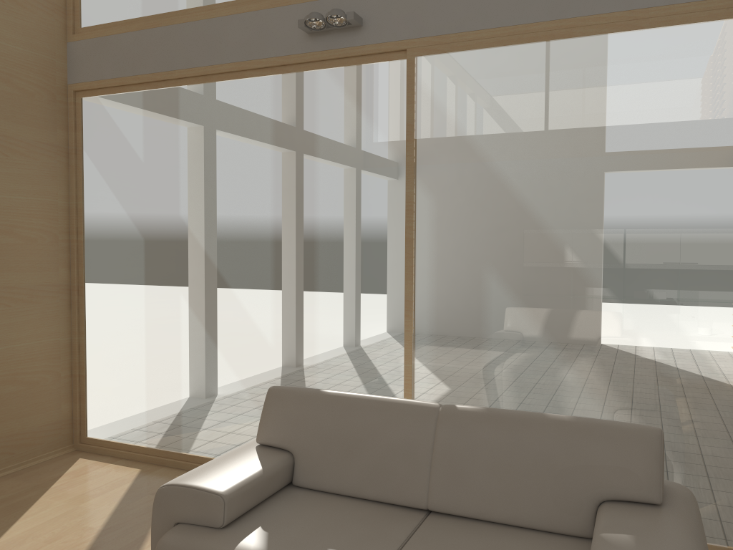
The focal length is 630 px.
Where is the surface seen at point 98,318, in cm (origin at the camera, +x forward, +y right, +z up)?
(464, -196, -32)

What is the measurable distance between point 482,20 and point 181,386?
3.00 metres

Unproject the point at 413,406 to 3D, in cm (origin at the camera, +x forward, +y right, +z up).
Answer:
(281, 21, -58)

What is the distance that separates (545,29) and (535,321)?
4.98ft

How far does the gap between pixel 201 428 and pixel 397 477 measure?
6.67 feet

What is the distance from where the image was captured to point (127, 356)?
454cm

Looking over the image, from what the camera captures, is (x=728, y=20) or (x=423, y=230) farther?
(x=423, y=230)

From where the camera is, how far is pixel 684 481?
3.11m

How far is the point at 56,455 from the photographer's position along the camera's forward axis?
459 centimetres

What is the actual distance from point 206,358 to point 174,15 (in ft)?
7.57

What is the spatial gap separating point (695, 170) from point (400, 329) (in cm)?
173

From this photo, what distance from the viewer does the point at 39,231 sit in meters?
4.44

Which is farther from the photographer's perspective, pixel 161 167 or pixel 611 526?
pixel 161 167

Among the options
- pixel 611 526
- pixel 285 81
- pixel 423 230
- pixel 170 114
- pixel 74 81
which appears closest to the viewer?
pixel 611 526

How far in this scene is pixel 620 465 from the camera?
2.41 metres

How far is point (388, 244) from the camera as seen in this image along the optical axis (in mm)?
3707

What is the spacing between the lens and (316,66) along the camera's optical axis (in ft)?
12.6

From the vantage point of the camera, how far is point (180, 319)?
434cm

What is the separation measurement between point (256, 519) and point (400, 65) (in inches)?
99.1

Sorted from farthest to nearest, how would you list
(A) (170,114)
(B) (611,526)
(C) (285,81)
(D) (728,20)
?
1. (A) (170,114)
2. (C) (285,81)
3. (D) (728,20)
4. (B) (611,526)

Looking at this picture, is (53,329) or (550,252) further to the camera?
(53,329)

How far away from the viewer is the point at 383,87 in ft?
12.1

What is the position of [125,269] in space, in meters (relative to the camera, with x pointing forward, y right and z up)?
(4.51, -1.71, 0.04)
